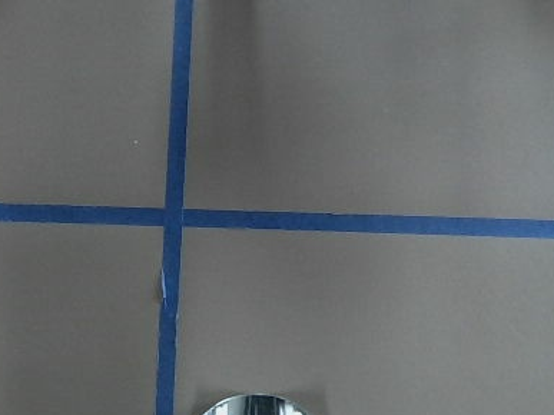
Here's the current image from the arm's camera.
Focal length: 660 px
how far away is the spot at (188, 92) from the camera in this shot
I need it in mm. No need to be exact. 369
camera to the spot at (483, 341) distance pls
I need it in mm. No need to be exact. 359
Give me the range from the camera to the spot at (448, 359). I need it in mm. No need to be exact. 358
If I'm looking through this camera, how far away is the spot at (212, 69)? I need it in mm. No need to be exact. 371
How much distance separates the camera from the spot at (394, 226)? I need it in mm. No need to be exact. 364
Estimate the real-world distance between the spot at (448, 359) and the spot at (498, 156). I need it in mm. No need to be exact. 115
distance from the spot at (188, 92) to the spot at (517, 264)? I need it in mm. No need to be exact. 204
